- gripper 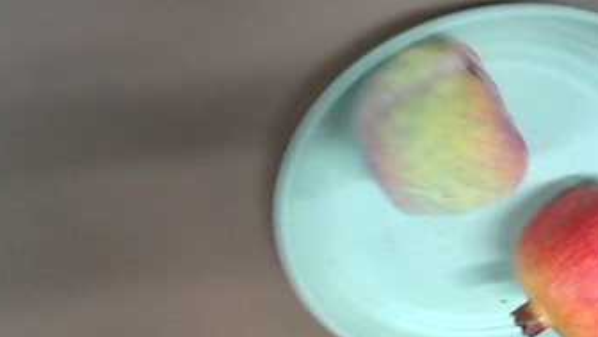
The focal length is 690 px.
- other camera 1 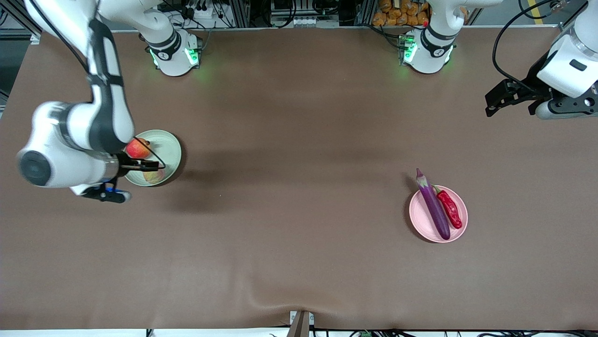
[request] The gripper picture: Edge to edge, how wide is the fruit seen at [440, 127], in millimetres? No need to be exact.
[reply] 60
